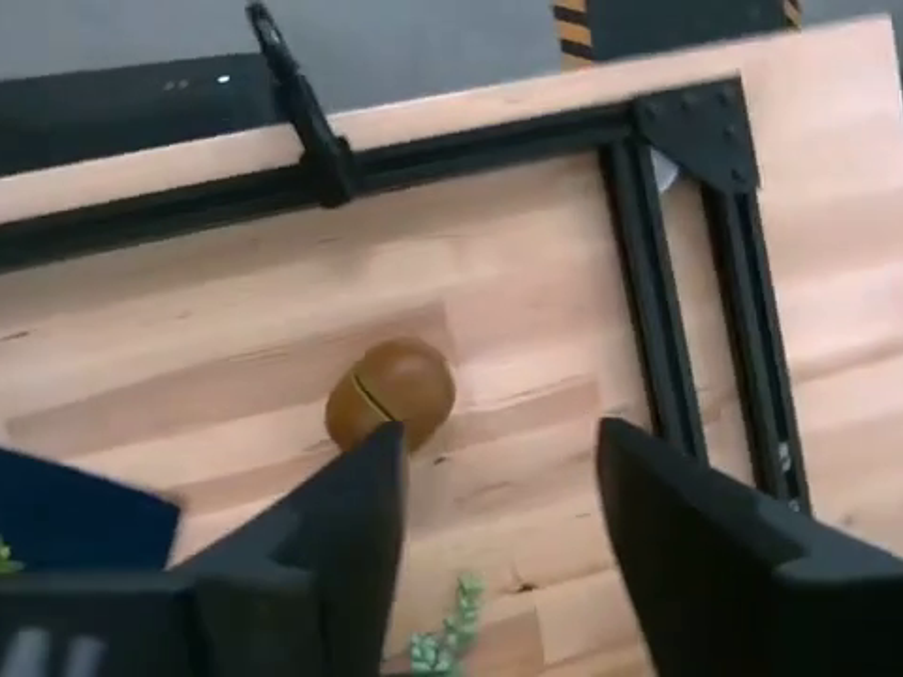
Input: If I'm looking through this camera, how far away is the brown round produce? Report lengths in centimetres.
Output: Approximately 27.9 centimeters
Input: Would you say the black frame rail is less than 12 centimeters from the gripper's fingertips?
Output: No
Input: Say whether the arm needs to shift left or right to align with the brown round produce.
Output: Left
